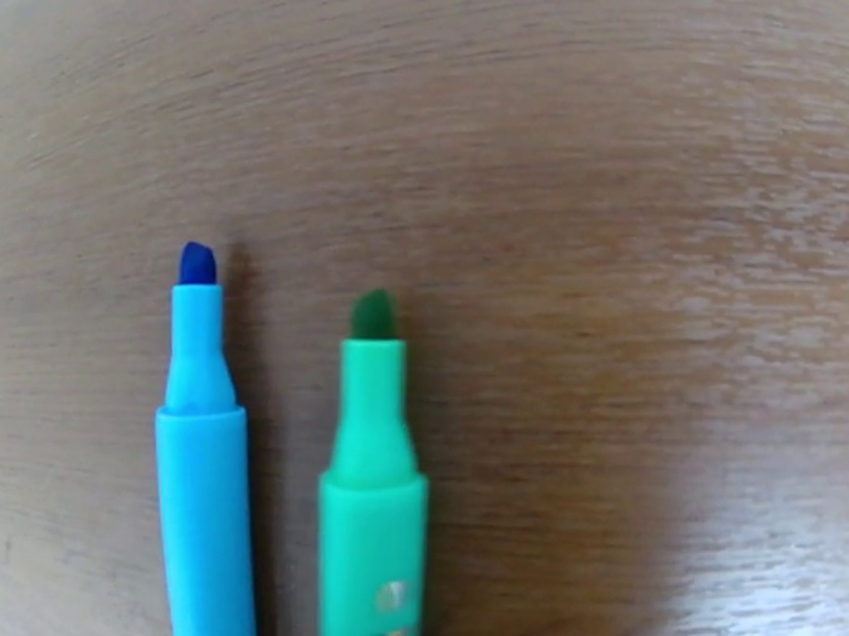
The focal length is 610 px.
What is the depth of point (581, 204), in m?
0.077
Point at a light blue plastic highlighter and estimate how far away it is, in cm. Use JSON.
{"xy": [205, 512], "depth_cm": 8.9}
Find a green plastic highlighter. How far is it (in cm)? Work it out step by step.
Position in the image: (375, 512)
Edges: (318, 549), (425, 549)
Size in the image = 425 − 318 = 107 px
Actual size ≈ 1.5 cm
Depth = focal length × actual size / size in the image = 610 × 1.5 / 107 = 8.6 cm
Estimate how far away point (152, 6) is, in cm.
9.4
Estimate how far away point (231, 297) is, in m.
0.096
